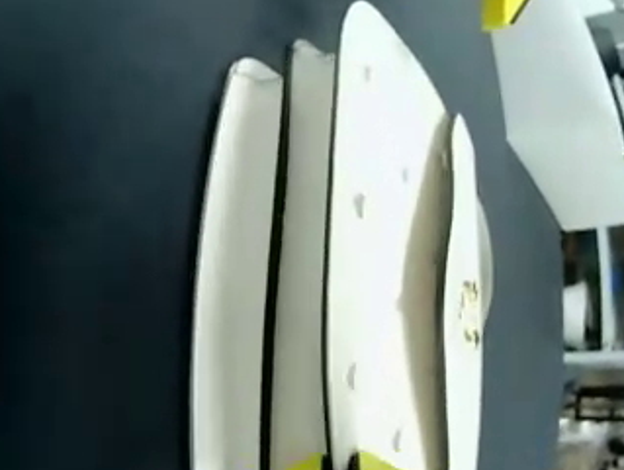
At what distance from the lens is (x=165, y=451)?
4.58 inches

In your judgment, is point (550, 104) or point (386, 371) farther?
point (550, 104)

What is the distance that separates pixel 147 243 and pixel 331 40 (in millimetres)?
161

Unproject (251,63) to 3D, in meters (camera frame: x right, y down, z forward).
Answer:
(-0.027, -0.075, 0.169)

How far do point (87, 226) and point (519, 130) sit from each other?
46.7cm

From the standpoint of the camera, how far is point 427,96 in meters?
0.17

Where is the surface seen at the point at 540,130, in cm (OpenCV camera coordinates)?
(26.1, -13.1, 42.1)

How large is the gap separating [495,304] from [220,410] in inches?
11.53

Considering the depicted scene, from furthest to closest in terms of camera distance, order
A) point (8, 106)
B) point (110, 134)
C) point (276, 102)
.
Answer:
1. point (276, 102)
2. point (110, 134)
3. point (8, 106)

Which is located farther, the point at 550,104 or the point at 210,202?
the point at 550,104

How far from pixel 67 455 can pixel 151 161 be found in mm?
98

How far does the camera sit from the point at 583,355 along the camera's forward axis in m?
1.91

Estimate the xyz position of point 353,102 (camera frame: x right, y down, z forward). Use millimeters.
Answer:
(12, -41, 124)

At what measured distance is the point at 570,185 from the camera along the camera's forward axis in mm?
506

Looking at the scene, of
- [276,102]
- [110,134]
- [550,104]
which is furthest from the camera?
[550,104]

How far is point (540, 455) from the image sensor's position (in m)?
0.44

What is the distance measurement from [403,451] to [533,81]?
48.2cm

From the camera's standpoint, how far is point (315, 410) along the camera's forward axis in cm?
9.9

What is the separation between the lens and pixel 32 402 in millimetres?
90

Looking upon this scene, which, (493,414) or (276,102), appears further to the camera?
(493,414)

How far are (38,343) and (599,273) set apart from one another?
279.3 centimetres

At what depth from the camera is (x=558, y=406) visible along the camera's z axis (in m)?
0.53

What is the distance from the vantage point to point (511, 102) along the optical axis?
456 millimetres
